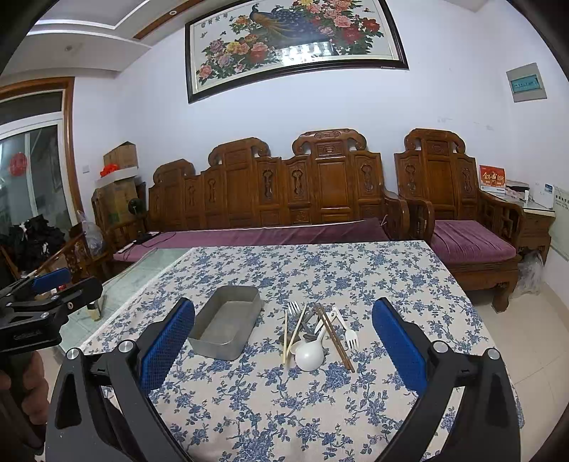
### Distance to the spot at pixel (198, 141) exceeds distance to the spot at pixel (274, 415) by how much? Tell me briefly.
138.3 cm farther.

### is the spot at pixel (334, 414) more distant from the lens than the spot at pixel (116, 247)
nope

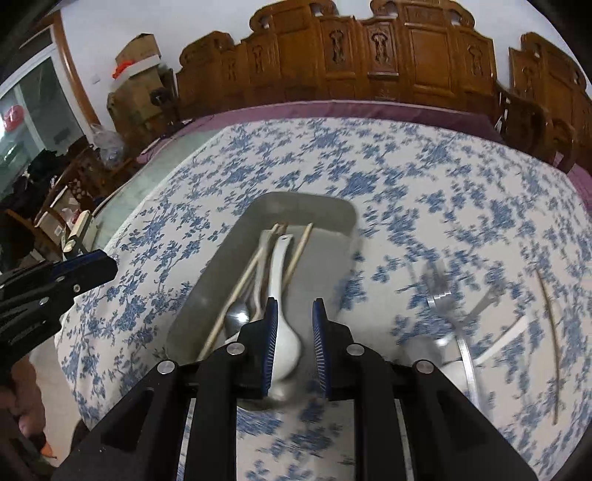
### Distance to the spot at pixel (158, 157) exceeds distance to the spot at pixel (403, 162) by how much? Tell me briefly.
34.0 cm farther.

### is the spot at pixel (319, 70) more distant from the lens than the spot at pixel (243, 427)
yep

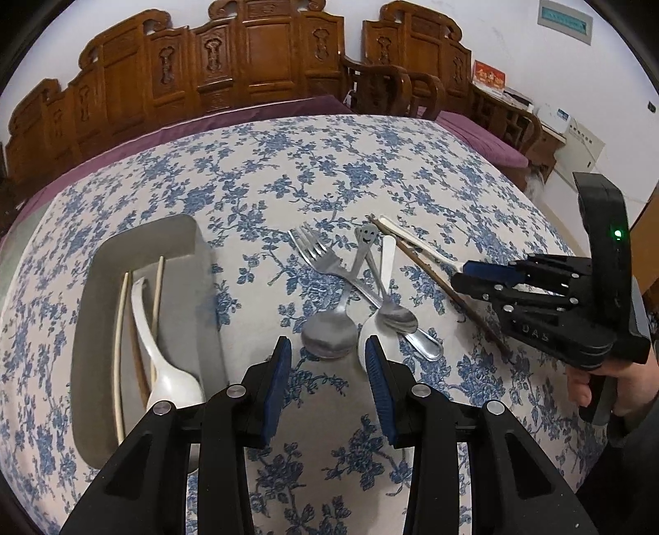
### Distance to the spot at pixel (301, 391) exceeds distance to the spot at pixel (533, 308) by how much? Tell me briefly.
4.5 cm farther.

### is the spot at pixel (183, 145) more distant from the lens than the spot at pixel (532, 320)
yep

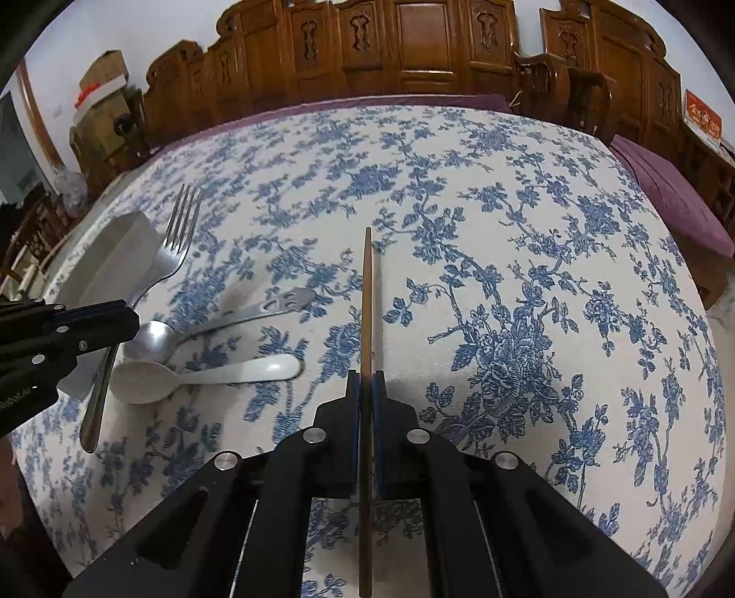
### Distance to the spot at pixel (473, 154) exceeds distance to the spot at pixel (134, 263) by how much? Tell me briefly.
6.5 cm farther.

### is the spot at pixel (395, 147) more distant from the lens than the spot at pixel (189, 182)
nope

